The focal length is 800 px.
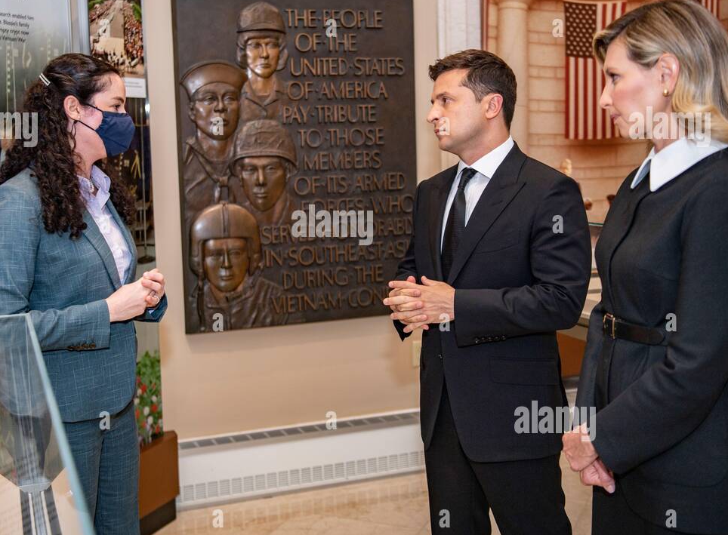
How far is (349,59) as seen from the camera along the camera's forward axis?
4.75 meters

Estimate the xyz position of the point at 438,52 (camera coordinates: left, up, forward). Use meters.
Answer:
(-0.46, 1.34, 4.97)

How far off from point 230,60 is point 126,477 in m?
2.76

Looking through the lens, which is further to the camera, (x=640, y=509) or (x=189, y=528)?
(x=189, y=528)

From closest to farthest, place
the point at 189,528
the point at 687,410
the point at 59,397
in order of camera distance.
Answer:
the point at 687,410 < the point at 59,397 < the point at 189,528

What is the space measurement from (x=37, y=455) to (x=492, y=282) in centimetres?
153

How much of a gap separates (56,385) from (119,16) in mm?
2147

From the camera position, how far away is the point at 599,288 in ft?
16.2

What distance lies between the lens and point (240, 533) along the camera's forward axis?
4.03 meters

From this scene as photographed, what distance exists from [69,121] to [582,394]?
5.42ft

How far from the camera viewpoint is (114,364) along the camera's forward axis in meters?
2.34

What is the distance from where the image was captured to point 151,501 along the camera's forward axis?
403 centimetres

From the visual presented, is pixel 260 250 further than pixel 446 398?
Yes

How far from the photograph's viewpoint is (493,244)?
249cm

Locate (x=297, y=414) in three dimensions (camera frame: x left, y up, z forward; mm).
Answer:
(406, -902, 4887)

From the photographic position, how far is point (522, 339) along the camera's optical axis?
253cm

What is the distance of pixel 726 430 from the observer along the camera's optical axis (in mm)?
1739

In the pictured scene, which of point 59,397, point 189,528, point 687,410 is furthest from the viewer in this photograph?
point 189,528

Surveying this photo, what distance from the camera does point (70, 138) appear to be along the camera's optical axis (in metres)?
2.34

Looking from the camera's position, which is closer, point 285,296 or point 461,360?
point 461,360

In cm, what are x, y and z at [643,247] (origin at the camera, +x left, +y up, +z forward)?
(-61, 4, 178)

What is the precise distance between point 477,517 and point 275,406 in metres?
2.41

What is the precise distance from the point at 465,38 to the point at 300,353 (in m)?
2.18
